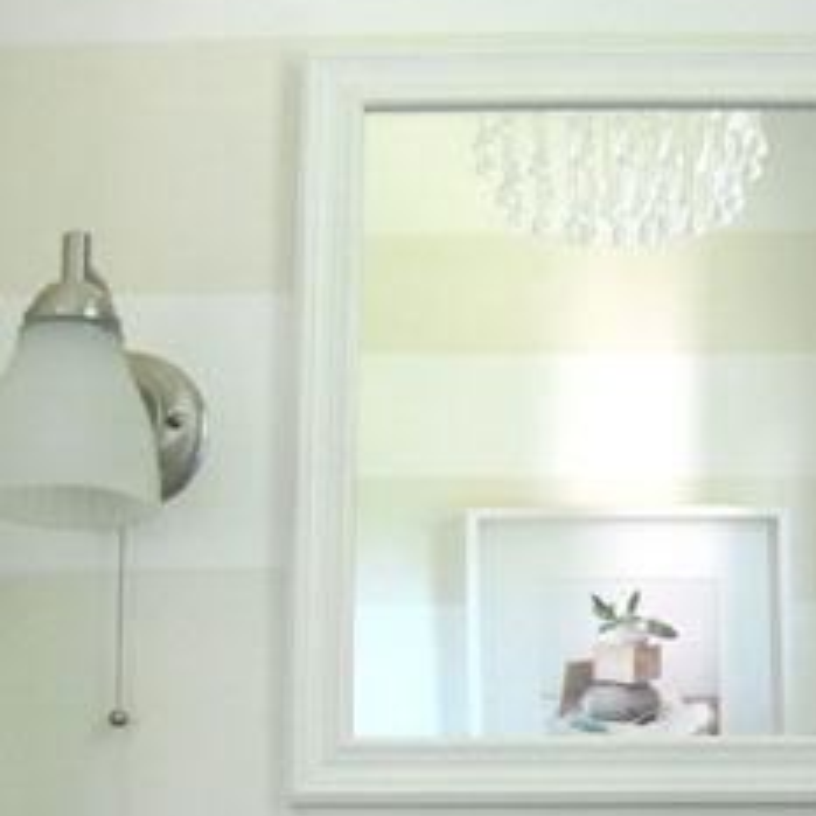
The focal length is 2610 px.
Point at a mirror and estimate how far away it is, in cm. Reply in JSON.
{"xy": [611, 432], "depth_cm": 202.7}
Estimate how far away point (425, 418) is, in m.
2.032
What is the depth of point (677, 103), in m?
2.058
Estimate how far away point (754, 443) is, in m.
2.024
